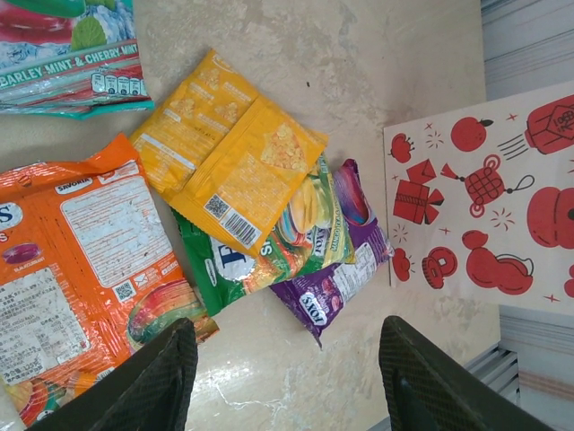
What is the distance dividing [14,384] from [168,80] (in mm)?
237

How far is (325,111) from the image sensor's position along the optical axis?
0.39 meters

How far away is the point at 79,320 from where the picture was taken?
0.22 meters

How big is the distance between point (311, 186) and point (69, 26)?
212 mm

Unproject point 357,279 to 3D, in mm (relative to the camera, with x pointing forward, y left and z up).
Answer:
(374, -79, -71)

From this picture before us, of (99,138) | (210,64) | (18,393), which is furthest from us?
(210,64)

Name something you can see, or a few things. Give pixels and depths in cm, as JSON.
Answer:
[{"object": "loose snacks", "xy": [296, 224], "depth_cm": 30.9}, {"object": "purple packet", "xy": [336, 274], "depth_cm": 35.7}, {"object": "green packet", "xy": [220, 269], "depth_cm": 28.6}]

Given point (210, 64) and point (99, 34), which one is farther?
point (210, 64)

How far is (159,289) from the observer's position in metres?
0.25

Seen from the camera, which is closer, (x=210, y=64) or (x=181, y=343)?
(x=181, y=343)

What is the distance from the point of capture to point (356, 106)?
1.401 ft

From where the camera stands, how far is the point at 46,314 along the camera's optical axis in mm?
212

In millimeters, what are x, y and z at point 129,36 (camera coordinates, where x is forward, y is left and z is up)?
(245, 109, 125)

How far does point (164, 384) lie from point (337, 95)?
38.5cm

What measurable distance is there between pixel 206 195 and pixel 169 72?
0.367ft

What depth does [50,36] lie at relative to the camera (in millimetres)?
210

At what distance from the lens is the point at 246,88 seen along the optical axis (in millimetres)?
295

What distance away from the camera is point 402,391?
0.262 ft
